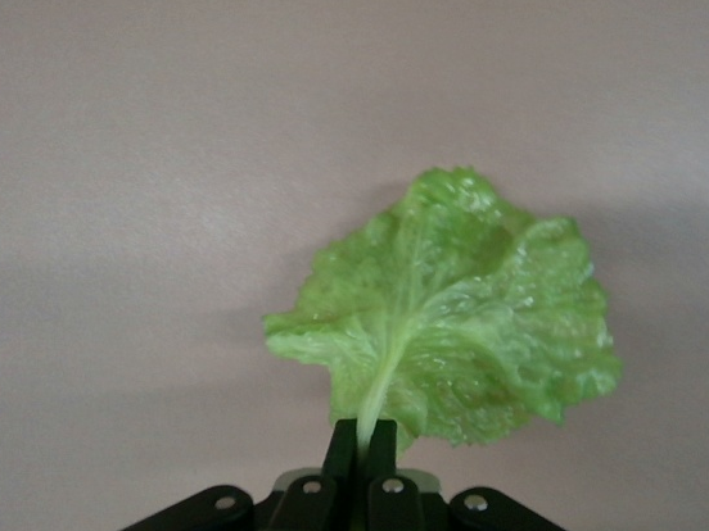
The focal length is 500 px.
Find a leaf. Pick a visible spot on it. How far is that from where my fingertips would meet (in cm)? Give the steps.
Where the fingertips would meet: pixel (364, 468), depth ≈ 16.4 cm
Leaf: pixel (452, 316), depth ≈ 19.8 cm
Ahead = object depth - fingertip depth = 19.8 - 16.4 = 3.4 cm
Right of the fingertips ≈ 3.3 cm
Down from the fingertips ≈ -4.8 cm
Total distance = sqrt(ahead^2 + right^2 + down^2) = sqrt(3.4^2 + 3.3^2 + (-4.8)^2) = 6.7 cm
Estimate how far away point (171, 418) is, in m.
0.246
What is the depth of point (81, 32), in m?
0.228
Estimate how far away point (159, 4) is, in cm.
22.7
